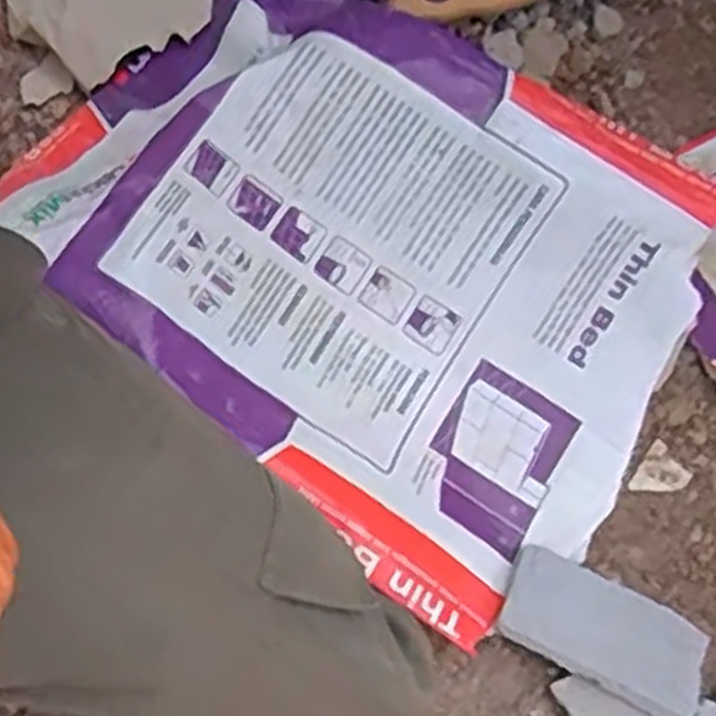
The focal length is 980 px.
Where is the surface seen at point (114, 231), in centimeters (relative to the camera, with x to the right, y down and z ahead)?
(-18.0, -9.3, 71.1)

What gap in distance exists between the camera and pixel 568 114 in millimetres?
784

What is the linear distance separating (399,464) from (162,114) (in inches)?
13.55

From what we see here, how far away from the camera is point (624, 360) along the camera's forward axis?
2.603 feet

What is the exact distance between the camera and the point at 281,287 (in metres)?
0.756

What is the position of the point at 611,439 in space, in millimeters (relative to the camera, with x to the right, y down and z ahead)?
(197, 63, 783)

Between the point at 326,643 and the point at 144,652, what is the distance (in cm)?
9.0

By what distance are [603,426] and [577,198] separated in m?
0.180

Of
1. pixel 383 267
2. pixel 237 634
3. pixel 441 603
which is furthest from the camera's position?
pixel 383 267

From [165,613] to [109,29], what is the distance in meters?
0.551

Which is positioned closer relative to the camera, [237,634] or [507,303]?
[237,634]

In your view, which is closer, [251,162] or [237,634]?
[237,634]

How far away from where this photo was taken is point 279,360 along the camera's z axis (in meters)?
0.736

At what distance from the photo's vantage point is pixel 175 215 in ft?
2.368

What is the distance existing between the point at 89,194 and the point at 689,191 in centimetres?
46.3

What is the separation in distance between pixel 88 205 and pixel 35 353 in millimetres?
278

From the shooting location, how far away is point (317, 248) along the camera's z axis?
77.8 cm

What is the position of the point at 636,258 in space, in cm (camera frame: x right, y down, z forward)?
(21.7, -7.8, 78.7)

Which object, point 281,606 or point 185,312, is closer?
point 281,606

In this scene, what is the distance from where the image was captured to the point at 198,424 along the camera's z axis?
1.656 feet

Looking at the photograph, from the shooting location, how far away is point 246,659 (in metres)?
0.461

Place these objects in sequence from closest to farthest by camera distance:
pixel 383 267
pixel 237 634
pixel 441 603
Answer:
pixel 237 634
pixel 441 603
pixel 383 267

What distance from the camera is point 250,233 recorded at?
753mm
